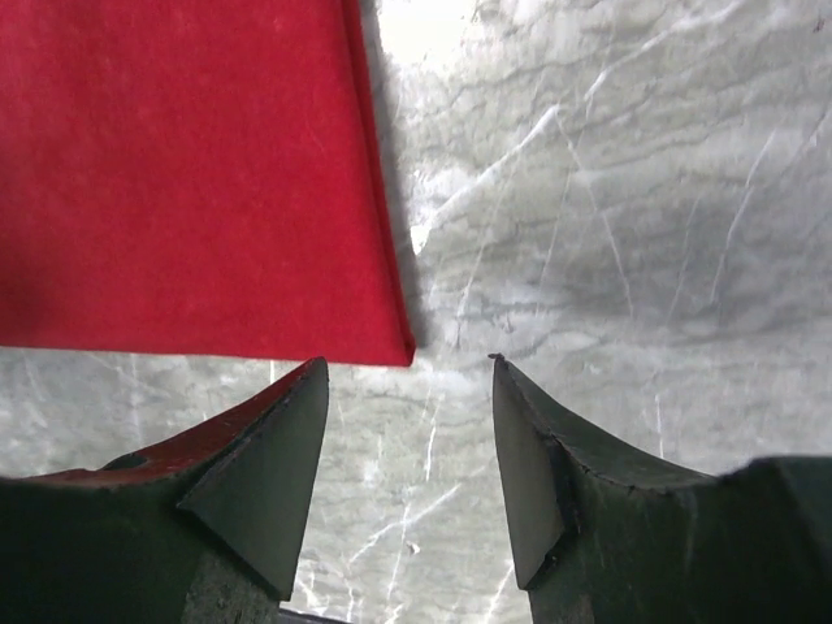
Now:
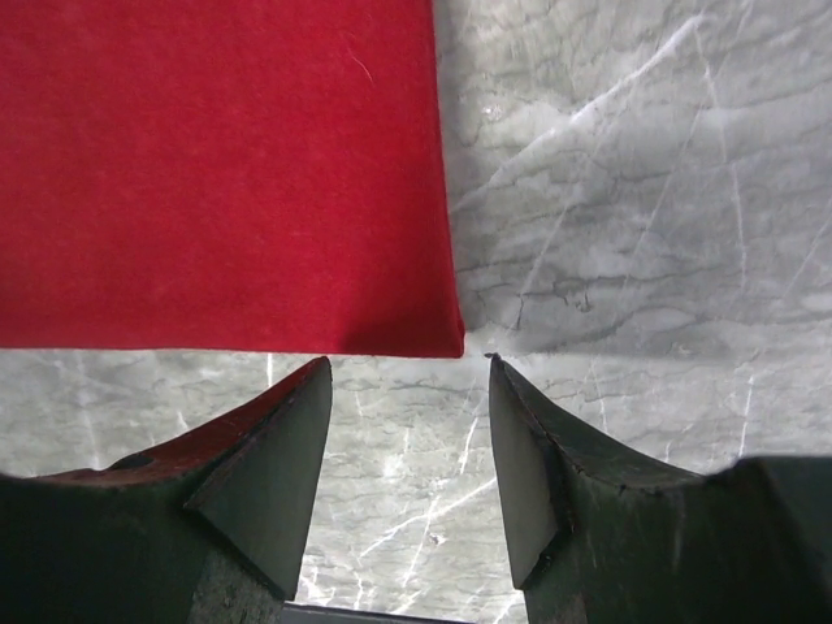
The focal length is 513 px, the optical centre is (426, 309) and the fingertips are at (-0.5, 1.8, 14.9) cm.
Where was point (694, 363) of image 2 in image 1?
[606, 381]
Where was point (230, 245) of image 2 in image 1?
[239, 272]
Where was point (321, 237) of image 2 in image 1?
[301, 267]
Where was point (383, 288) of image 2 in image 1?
[348, 308]
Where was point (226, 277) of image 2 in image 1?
[236, 297]
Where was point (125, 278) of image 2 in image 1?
[166, 296]
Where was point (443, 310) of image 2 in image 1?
[394, 328]
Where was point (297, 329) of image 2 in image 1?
[286, 340]
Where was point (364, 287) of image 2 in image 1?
[333, 308]
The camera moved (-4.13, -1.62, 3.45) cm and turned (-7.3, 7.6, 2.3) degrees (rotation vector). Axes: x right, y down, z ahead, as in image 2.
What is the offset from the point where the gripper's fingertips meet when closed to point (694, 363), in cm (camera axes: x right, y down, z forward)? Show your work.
Match in image 1: (606, 381)
Lens distortion: small
With the camera's turn undone = (606, 381) rotated by (7.3, -7.6, -2.3) degrees = (533, 308)
Disparity in x = 533 − 694 = -161 px
Pixels from centre = 533 − 426 = 107 px
Depth = (focal length × move right − pixels from centre × move ahead) ÷ disparity = (513 × (-4.13) − 107 × 3.45) ÷ (-161) = (-2118.69 − 369.15) ÷ (-161) = -2487.84 ÷ (-161) = 15.5 cm
Right of the camera = (x − centre x) × depth ÷ focal length = (694 − 426) × 15.5 ÷ 513 = 8.1 cm
Down from the camera = (y − centre y) × depth ÷ focal length = (363 − 309) × 15.5 ÷ 513 = 1.6 cm
Offset = (right, down, depth) − fingertips = (8.1, 1.6, 15.5) − (-0.5, 1.8, 14.9) = (8.6, -0.2, 0.6) cm
Between the fingers? no
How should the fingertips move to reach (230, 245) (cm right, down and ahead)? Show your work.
Match in image 1: (239, 272)
Lens distortion: small
With the camera's turn undone = (239, 272) rotated by (7.3, -7.6, -2.3) degrees = (150, 211)
Disparity in x = 150 − 230 = -80 px
Pixels from centre = 150 − 426 = -276 px
Depth = (focal length × move right − pixels from centre × move ahead) ÷ disparity = (513 × (-4.13) − (-276) × 3.45) ÷ (-80) = (-2118.69 − (-952.2)) ÷ (-80) = -1166.49 ÷ (-80) = 14.6 cm
Right of the camera = (x − centre x) × depth ÷ focal length = (230 − 426) × 14.6 ÷ 513 = -5.6 cm
Down from the camera = (y − centre y) × depth ÷ focal length = (245 − 309) × 14.6 ÷ 513 = -1.8 cm
Offset = (right, down, depth) − fingertips = (-5.6, -1.8, 14.6) − (-0.5, 1.8, 14.9) = (-5.1, -3.6, -0.3) cm
Between the fingers? no
